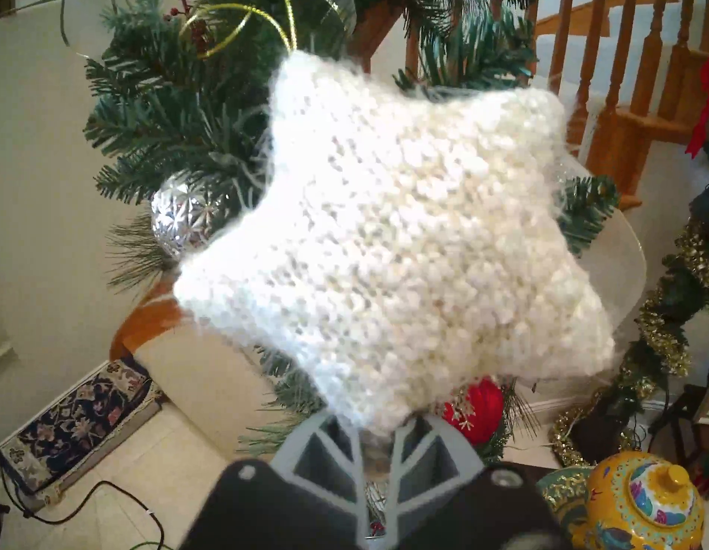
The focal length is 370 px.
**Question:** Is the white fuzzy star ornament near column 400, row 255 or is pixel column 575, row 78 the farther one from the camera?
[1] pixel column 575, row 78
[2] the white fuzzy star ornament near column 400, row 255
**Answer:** 1

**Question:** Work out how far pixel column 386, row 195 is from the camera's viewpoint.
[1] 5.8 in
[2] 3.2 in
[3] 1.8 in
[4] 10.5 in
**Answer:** 2

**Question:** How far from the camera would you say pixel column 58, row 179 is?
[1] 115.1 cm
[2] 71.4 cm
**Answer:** 1

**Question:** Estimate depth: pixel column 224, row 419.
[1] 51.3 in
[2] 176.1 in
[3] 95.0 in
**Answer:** 1

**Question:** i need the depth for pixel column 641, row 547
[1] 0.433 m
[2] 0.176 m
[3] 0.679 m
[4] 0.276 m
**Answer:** 4

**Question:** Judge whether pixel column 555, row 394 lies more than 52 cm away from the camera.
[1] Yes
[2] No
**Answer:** 1

